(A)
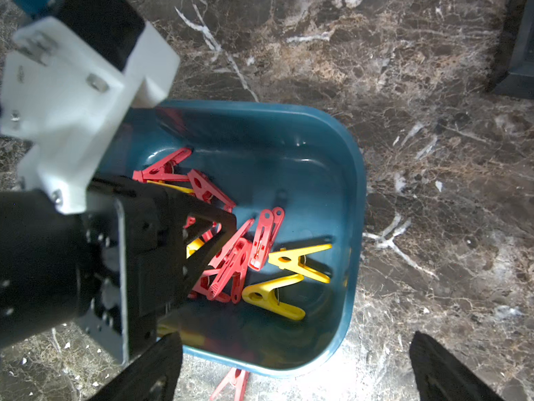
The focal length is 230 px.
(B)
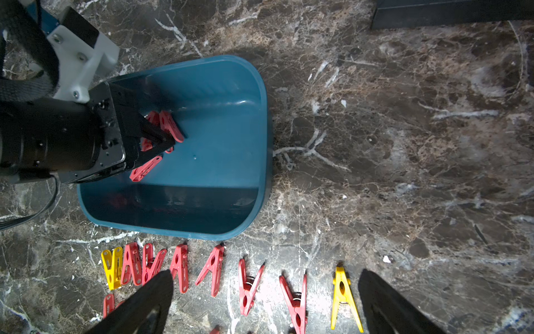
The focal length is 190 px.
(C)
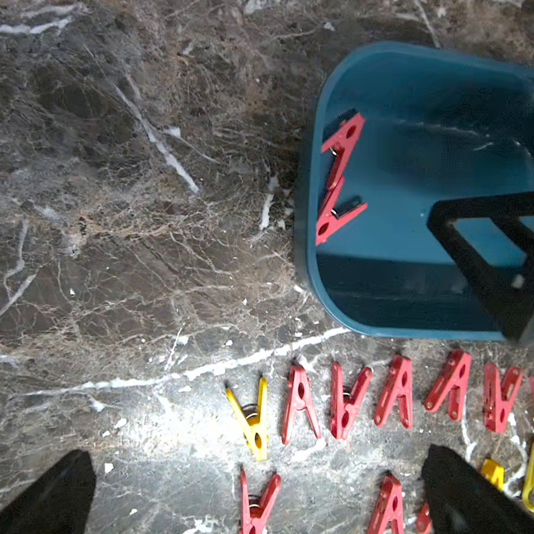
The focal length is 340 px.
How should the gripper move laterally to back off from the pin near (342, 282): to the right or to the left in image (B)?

left

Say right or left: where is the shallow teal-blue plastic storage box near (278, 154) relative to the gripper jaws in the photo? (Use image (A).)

left

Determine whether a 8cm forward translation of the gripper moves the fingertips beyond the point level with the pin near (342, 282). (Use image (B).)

yes

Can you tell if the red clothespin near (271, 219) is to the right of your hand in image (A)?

no

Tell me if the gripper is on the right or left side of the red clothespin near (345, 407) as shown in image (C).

left

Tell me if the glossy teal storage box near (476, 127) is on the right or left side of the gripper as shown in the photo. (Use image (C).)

right

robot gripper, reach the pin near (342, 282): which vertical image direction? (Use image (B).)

down

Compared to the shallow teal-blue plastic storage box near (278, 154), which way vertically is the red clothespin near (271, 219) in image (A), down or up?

down

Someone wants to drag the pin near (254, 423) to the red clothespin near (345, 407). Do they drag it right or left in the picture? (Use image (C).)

right

